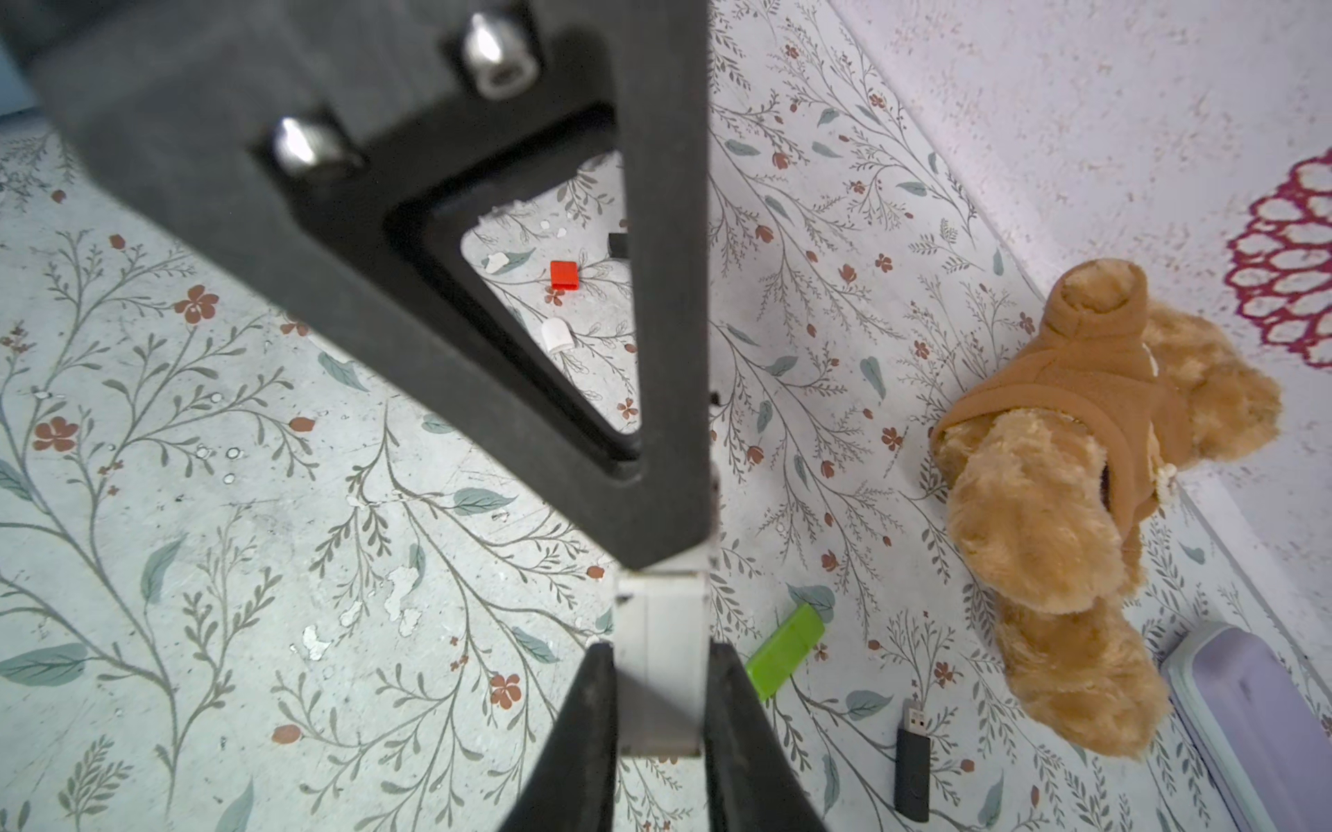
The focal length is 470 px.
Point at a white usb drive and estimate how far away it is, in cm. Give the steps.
Location: (658, 612)
Edges: (615, 630), (709, 638)
Size in the image = √((709 − 615)² + (638 − 630)²) = 94 px
Actual size ≈ 1.8 cm
Distance = focal length × actual size ÷ size in the image = 470 × 1.8 ÷ 94 = 9.0 cm
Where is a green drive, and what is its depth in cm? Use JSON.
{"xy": [786, 652], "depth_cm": 26.3}
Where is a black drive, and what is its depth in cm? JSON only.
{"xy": [911, 756], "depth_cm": 26.6}
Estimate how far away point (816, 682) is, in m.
0.272
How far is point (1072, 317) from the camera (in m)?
0.275
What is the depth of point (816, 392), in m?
0.331
